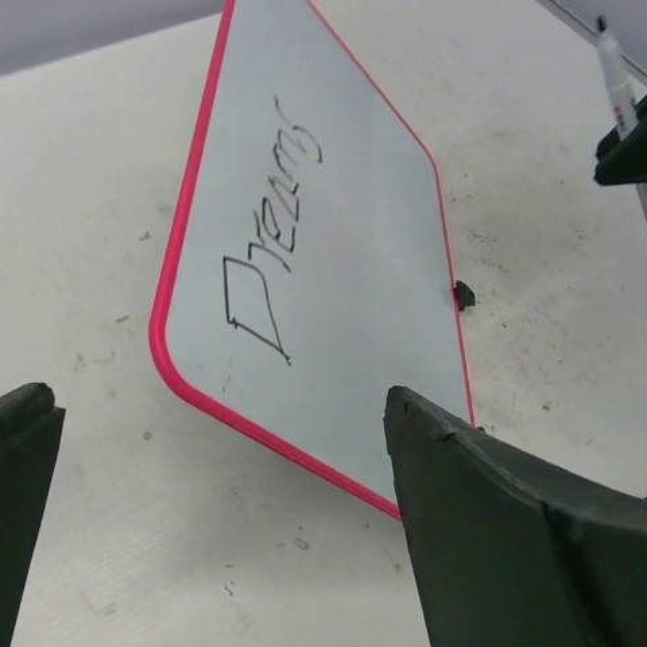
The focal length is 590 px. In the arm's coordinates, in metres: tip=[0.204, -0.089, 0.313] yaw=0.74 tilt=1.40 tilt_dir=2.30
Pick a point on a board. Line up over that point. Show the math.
Board: at (306, 316)
Where the gripper would land: (194, 566)
Error right in the picture ~ 0.051 m
Error up in the picture ~ 0.105 m
Picture right, in the arm's axes = (cos(yaw), sin(yaw)) = (cos(0.74), sin(0.74)) = (0.738, 0.674)
Picture up, in the arm's axes = (-sin(yaw), cos(yaw)) = (-0.674, 0.738)
Move = error right * picture right + error up * picture up = 0.051 * (0.738, 0.674) + 0.105 * (-0.674, 0.738) = (-0.033, 0.112) m
New position = tip + move = (0.204, -0.089) + (-0.033, 0.112) = (0.171, 0.023) m
Length of the move = sqrt((-0.033)**2 + 0.112**2) = 0.117 m
Already lined up (within 0.02 m)? 0.117 >= 0.02, so no
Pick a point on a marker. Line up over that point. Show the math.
Marker: at (620, 95)
Where the gripper would land: (194, 566)
Error right in the picture ~ 0.199 m
Error up in the picture ~ 0.190 m
Picture right, in the arm's axes = (cos(yaw), sin(yaw)) = (cos(0.74), sin(0.74)) = (0.738, 0.674)
Picture up, in the arm's axes = (-sin(yaw), cos(yaw)) = (-0.674, 0.738)
Move = error right * picture right + error up * picture up = 0.199 * (0.738, 0.674) + 0.190 * (-0.674, 0.738) = (0.019, 0.274) m
New position = tip + move = (0.204, -0.089) + (0.019, 0.274) = (0.223, 0.185) m
Length of the move = sqrt(0.019**2 + 0.274**2) = 0.275 m
Already lined up (within 0.02 m)? 0.275 >= 0.02, so no
